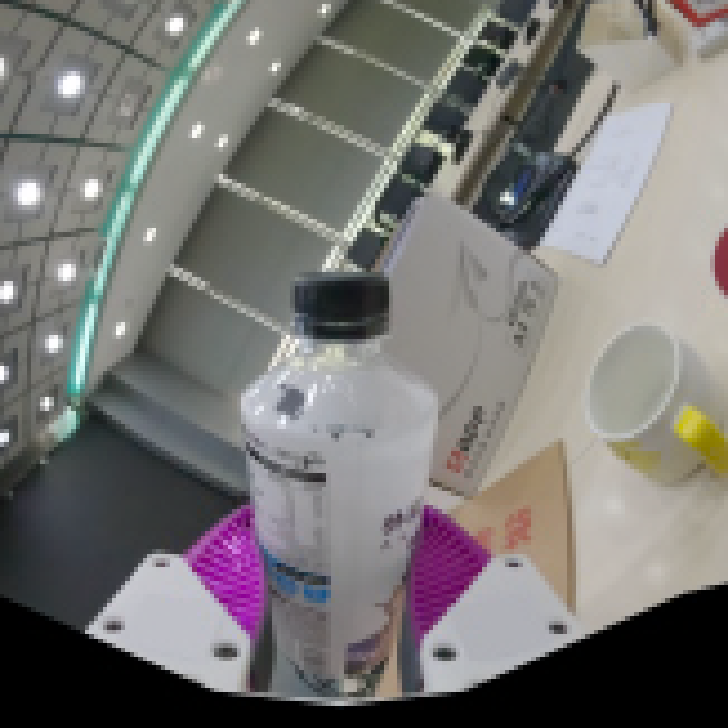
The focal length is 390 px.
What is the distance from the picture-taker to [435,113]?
174.72 inches

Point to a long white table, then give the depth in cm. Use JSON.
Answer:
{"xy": [654, 234], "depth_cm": 31.5}

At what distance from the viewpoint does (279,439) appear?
8.3 centimetres

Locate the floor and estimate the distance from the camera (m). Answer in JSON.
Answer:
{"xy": [109, 480], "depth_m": 3.474}

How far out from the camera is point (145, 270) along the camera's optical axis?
13.095ft

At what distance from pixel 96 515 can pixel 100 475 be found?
0.538 meters

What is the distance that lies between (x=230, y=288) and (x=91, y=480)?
3.080 m

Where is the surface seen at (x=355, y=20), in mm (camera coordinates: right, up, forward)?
(-37, 5344, 4254)

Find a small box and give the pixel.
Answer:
[707, 11]

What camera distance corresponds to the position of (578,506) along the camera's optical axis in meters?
0.282

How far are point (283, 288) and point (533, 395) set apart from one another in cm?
492.7

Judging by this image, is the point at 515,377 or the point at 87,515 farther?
the point at 87,515

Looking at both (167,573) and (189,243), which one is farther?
(189,243)

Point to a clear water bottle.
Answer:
(332,457)

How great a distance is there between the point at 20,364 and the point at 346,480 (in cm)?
358.4

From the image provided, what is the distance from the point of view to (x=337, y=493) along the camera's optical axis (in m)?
0.085

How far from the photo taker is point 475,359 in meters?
0.439

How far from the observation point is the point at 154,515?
11.520ft

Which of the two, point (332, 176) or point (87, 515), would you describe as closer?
point (87, 515)

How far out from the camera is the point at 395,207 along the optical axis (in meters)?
4.653

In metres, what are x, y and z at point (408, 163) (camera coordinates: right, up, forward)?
(0.618, 2.633, 4.638)
